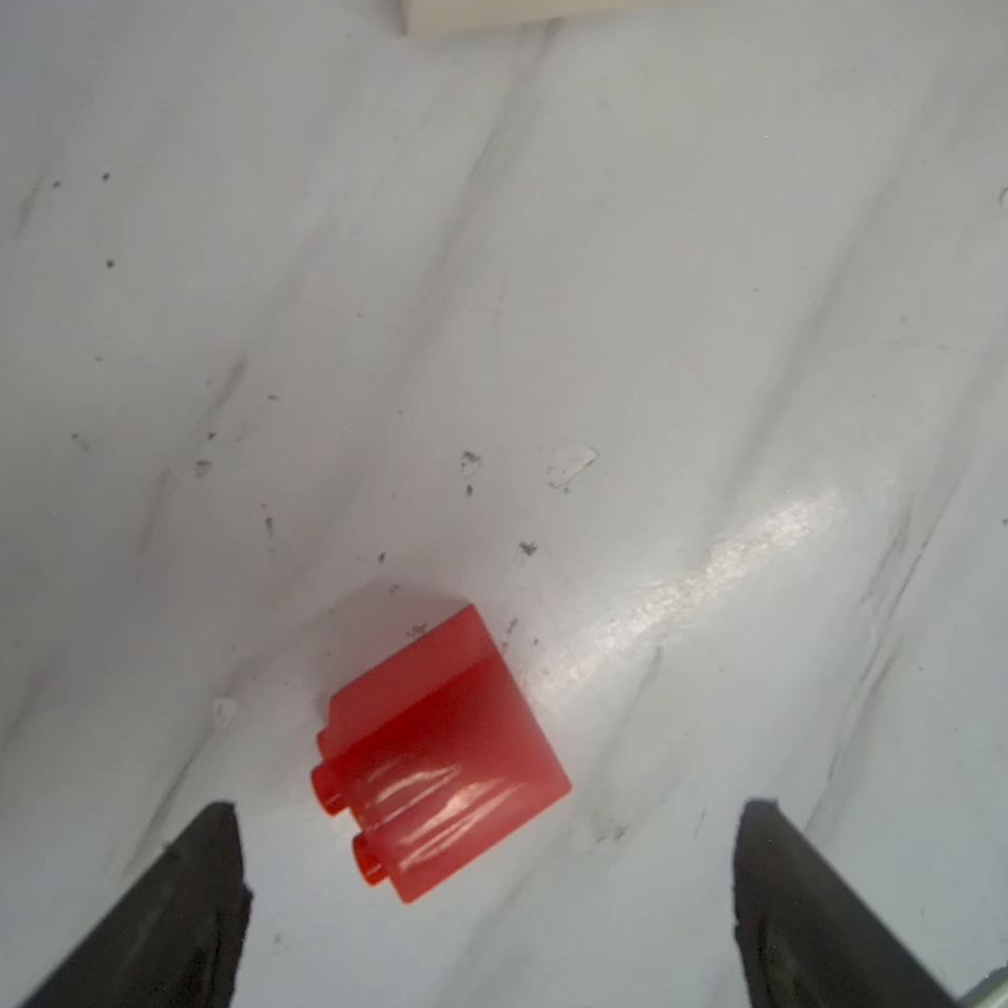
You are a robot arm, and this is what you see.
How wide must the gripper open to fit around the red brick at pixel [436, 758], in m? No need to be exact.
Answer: 0.04 m or so.
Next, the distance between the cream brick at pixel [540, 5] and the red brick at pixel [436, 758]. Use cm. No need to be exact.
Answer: My estimate is 15 cm.
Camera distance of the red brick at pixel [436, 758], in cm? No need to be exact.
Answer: The depth is 13 cm.
